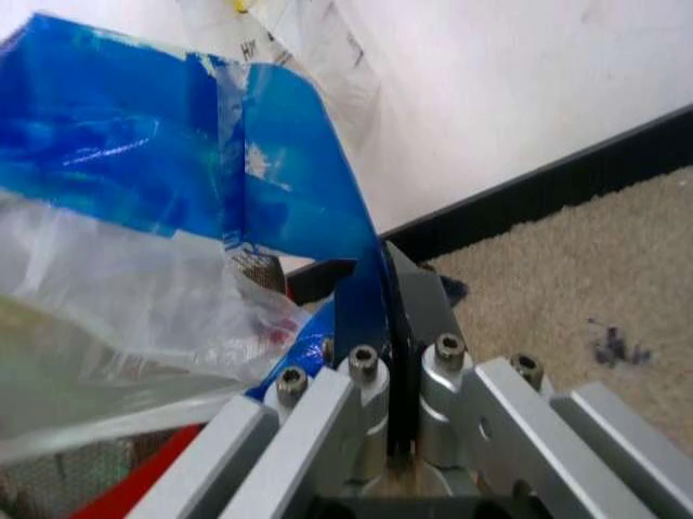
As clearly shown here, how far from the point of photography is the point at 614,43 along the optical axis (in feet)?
1.152

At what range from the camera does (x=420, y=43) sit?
0.396 m

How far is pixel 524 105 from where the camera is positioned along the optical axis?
39.2 centimetres

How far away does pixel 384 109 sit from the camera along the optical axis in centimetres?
43.3

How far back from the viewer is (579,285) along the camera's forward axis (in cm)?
33.8

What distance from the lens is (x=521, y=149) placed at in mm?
411

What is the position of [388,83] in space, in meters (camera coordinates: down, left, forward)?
(-0.160, -0.054, 0.422)

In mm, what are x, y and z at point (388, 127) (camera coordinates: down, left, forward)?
(-126, -56, 441)

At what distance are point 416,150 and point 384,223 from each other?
87 millimetres

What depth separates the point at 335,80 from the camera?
16.83 inches

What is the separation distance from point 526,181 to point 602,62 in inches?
4.43

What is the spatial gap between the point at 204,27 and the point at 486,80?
0.355 m

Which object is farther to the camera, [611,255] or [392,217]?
[392,217]

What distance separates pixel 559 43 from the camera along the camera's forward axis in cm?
36.3

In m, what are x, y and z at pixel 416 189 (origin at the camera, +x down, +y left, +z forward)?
(-0.070, -0.096, 0.462)

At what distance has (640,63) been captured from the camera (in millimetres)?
352

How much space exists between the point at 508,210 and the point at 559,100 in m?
0.106

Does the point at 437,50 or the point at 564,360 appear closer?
the point at 564,360

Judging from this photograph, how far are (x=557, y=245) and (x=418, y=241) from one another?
6.48 inches

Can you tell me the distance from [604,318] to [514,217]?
15.7 cm
